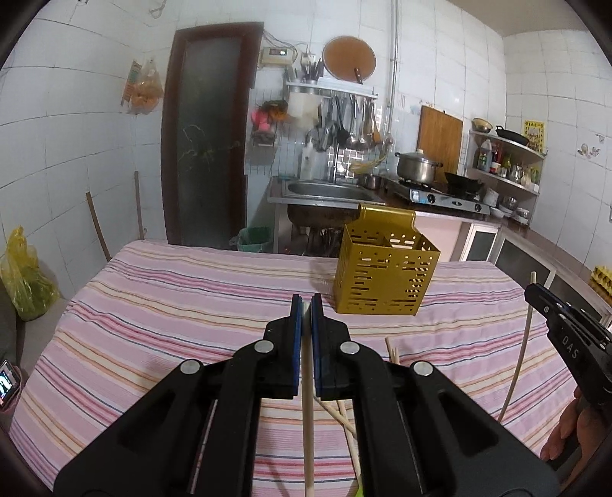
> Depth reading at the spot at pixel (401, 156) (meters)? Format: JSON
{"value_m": 1.27}
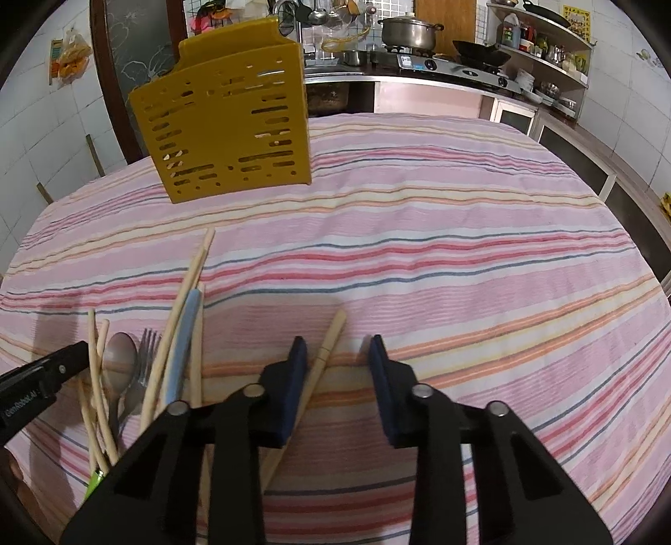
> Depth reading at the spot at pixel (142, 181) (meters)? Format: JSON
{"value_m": 0.26}
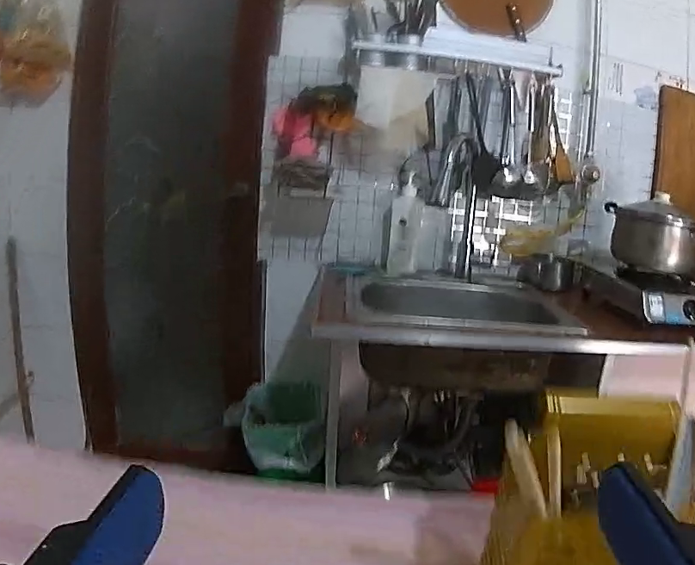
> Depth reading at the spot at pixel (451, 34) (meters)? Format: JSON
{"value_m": 1.39}
